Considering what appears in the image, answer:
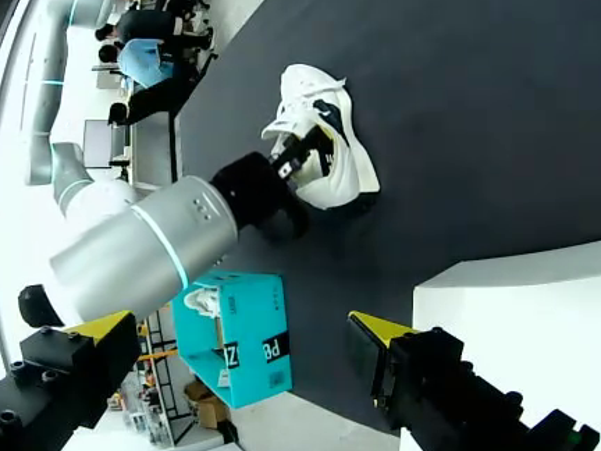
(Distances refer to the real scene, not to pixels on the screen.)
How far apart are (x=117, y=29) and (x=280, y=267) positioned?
2.938 metres

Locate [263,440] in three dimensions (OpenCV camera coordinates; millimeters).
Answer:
(-236, 2097, 2292)

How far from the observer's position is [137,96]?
1.822 meters

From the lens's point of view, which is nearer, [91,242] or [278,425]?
[91,242]

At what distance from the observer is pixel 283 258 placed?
64.0cm

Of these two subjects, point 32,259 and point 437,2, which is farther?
point 32,259

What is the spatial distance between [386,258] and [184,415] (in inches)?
156.43

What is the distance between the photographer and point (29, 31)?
202.6cm

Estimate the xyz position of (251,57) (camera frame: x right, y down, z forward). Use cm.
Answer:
(-11.3, -43.6, 66.9)

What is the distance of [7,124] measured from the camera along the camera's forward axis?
6.536 feet

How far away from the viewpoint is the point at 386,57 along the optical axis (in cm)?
39.0

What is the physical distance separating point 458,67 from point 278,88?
1.316 ft

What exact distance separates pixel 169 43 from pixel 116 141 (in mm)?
1235

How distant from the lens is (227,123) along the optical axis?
79.5 cm

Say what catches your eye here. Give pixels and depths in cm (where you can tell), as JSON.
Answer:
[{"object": "white open box", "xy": [551, 311]}, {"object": "shoe", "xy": [352, 160], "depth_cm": 42.5}]

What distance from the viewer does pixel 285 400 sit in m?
1.983

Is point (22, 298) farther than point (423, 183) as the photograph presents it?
Yes

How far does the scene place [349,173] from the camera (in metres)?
0.415
